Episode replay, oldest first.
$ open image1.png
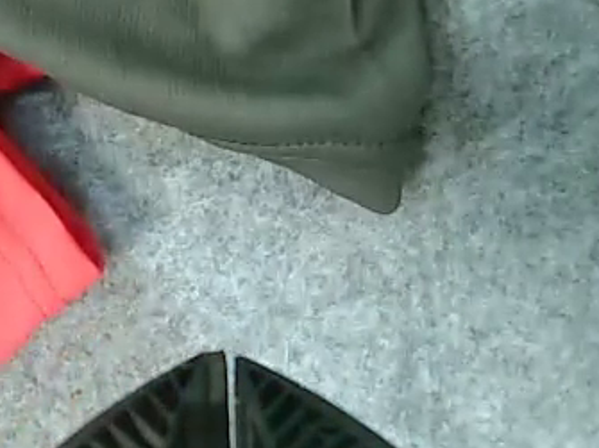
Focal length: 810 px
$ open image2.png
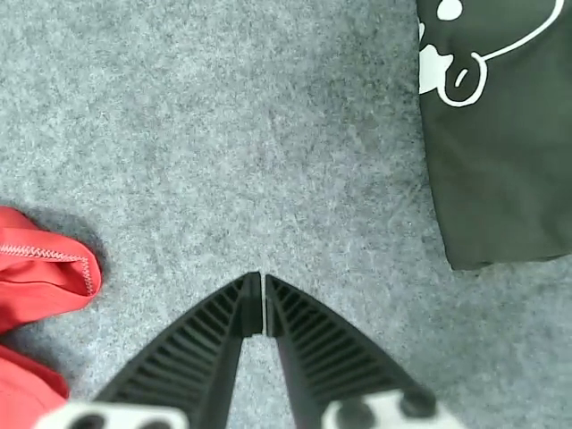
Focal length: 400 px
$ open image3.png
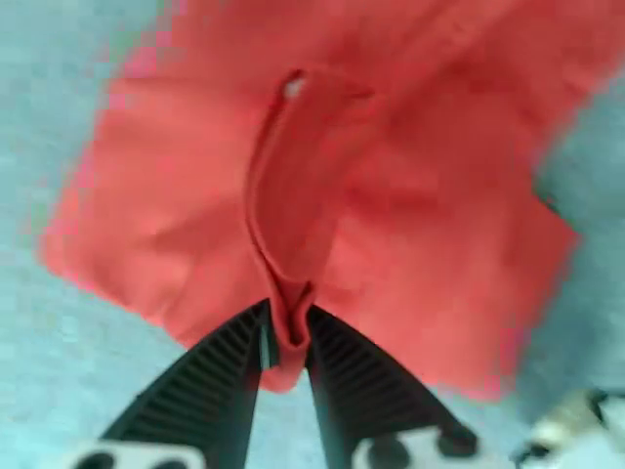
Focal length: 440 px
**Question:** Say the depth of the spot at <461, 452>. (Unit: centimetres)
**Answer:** It's 7.5 centimetres away.

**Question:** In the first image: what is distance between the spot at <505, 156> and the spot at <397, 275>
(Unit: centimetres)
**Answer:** ~3.6 centimetres

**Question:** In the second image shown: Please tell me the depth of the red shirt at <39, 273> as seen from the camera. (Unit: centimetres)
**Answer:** It's about 23.4 centimetres away.

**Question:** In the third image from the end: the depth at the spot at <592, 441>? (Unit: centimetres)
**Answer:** I'd estimate 18.3 centimetres.

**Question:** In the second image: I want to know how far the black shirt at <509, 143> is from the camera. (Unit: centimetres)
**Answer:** It's roughly 20.9 centimetres from the lens.

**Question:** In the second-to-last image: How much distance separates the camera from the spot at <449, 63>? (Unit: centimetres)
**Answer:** Somewhere near 20.7 centimetres.

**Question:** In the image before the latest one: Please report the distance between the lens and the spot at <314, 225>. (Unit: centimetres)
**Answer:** 23.5 centimetres from the camera.

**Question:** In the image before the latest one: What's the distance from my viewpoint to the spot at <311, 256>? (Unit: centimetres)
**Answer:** Approximately 23.7 centimetres.

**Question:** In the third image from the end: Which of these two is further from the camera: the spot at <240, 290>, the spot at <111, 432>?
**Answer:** The spot at <240, 290> is further.

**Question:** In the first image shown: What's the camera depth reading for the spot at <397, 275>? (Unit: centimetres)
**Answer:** Maybe 19.0 centimetres.

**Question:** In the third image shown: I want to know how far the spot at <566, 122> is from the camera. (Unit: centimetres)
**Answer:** 19.4 centimetres, roughly.

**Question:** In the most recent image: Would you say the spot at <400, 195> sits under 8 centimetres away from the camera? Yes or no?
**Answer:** No.

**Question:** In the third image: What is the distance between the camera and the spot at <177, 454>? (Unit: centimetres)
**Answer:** Depth: 7.5 centimetres.

